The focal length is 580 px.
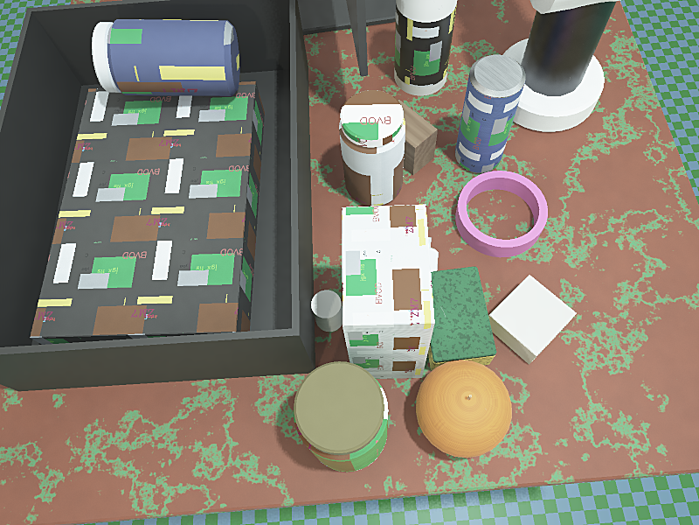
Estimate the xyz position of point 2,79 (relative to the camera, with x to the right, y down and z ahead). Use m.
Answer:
(-1.151, -0.607, 1.916)

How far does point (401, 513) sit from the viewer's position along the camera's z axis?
1.291 m

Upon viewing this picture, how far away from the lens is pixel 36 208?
0.624m

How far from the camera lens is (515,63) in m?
0.552

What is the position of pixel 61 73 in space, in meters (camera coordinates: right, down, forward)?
(-0.347, -0.228, 0.697)

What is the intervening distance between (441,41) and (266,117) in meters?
0.225

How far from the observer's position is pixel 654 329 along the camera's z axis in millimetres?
572

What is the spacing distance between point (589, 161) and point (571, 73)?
0.100m

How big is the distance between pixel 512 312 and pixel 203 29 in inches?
16.55

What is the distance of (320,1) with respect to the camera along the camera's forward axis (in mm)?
777

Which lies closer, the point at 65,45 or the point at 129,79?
the point at 129,79

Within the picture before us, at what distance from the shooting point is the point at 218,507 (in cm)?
52.4

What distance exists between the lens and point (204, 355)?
0.501m

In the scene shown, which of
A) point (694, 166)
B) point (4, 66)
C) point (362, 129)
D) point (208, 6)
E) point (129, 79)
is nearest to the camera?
point (362, 129)

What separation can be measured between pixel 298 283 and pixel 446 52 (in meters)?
0.352

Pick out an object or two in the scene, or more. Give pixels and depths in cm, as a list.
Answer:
- cylinder (328, 311): 55.5 cm
- jar (372, 146): 54.8 cm
- can (488, 112): 56.2 cm

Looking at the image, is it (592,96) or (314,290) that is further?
(592,96)

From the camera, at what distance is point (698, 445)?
1.719ft
